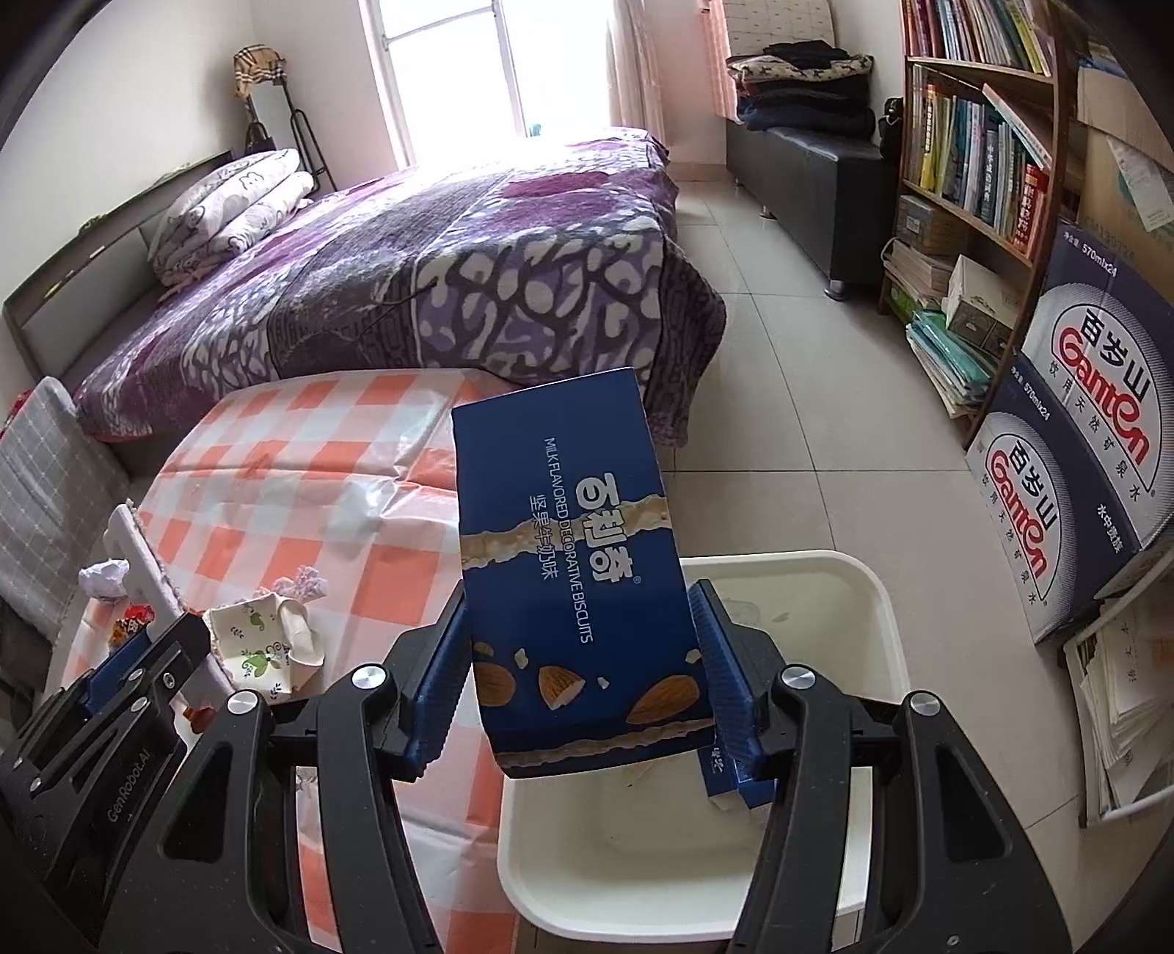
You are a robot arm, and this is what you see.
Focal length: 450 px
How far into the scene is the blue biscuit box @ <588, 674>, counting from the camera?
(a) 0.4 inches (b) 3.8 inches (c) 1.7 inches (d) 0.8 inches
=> b
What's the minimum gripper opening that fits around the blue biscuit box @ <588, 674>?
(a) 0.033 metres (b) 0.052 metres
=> b
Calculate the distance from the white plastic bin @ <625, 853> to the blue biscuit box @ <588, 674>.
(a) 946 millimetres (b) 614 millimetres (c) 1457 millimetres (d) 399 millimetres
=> d
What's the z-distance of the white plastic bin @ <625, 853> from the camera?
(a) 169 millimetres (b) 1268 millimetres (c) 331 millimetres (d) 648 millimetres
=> c
